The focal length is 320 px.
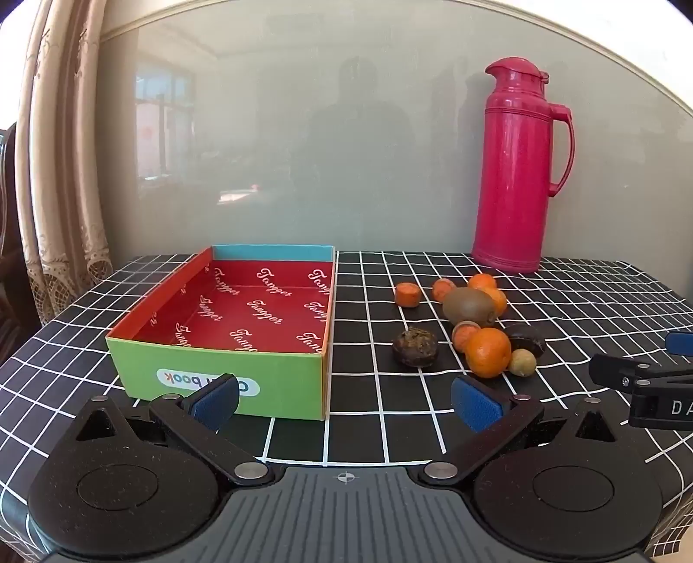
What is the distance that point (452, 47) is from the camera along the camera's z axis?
1.477 feet

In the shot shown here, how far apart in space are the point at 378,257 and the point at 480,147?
0.297 meters

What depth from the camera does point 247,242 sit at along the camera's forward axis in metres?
0.608

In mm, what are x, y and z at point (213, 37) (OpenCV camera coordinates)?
(-256, -506, 432)

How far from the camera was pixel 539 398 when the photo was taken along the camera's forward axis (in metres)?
0.229

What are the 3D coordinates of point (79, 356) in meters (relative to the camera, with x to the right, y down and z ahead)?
(-0.282, 0.061, 0.252)

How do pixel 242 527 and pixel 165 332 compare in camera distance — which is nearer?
pixel 242 527

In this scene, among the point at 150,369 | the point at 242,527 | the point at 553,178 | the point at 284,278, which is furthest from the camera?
the point at 553,178

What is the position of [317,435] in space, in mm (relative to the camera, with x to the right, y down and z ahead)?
(-19, 91, 204)

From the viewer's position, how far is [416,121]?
1.697 feet

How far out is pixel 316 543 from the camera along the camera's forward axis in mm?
42

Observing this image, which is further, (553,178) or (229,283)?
(553,178)

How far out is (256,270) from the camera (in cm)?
41.6

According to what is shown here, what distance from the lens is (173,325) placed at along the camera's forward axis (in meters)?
0.300

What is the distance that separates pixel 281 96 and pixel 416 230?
36.0 centimetres

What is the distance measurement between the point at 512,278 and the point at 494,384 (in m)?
0.287

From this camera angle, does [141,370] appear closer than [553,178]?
Yes

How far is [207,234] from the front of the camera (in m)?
0.600

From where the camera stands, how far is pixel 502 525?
0.041m

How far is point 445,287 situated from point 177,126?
57.0cm

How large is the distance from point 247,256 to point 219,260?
4.1 cm

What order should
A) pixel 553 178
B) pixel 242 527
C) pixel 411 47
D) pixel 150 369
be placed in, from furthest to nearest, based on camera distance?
1. pixel 553 178
2. pixel 411 47
3. pixel 150 369
4. pixel 242 527

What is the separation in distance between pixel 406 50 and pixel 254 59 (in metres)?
0.281
